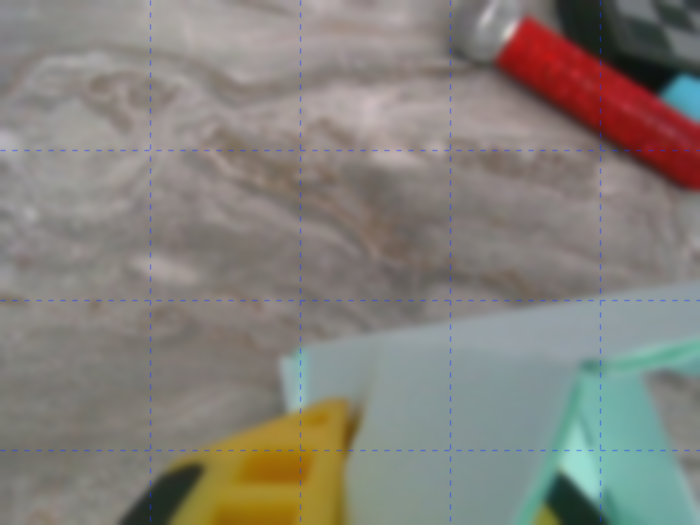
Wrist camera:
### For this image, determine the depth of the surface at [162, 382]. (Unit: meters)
roughly 0.189 m

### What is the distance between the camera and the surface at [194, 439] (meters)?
roughly 0.182 m

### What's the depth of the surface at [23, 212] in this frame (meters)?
roughly 0.209 m

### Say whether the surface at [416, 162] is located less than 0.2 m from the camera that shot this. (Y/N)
N

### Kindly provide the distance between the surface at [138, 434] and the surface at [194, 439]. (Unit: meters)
roughly 0.023 m

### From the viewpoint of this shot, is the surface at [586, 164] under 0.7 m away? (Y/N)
Y

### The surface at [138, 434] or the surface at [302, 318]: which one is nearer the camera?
the surface at [138, 434]

